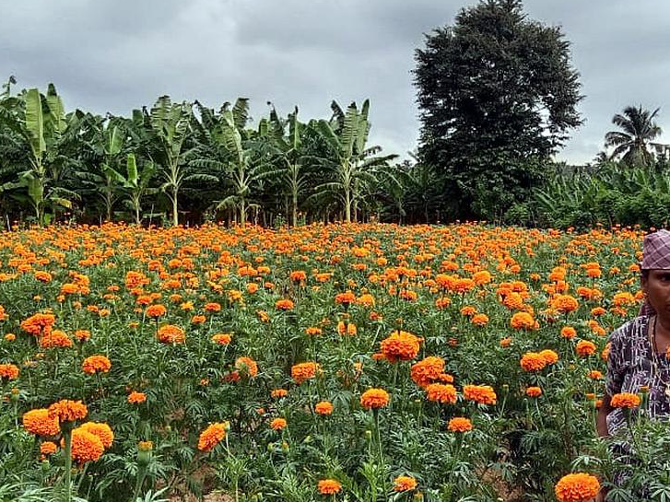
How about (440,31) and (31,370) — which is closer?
(31,370)

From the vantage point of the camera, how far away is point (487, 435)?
250 cm

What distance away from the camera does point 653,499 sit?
158cm

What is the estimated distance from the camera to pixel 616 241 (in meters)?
8.42

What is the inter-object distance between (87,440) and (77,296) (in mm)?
3599

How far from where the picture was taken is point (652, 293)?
2.38 meters

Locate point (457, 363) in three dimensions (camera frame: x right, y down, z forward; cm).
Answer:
(58, 53, 320)

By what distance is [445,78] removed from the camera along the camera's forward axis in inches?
944

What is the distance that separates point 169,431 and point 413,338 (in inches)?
47.0

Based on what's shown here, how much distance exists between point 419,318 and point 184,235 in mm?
5888

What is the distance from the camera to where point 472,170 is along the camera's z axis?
22199mm

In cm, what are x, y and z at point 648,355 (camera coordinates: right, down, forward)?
(114, 38, 242)

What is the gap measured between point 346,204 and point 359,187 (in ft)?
2.08

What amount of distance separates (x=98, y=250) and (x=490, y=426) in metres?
4.84

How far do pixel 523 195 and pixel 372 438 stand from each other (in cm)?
2060

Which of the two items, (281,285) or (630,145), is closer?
(281,285)

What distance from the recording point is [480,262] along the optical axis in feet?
18.6

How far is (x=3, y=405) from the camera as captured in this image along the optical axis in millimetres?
3426

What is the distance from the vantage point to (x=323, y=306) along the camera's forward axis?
166 inches

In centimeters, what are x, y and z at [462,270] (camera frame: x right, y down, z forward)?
(99, 15, 528)

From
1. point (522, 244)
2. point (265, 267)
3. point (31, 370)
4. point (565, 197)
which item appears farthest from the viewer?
point (565, 197)

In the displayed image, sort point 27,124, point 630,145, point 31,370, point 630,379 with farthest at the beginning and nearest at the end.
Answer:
point 630,145 → point 27,124 → point 31,370 → point 630,379
